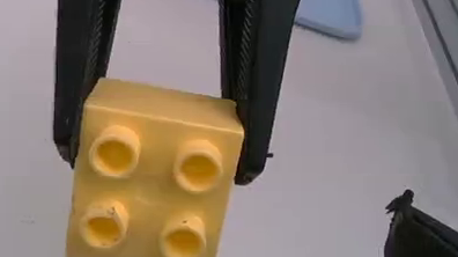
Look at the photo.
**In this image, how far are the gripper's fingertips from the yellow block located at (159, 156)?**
The fingertips are 0.019 m from the yellow block located at (159, 156).

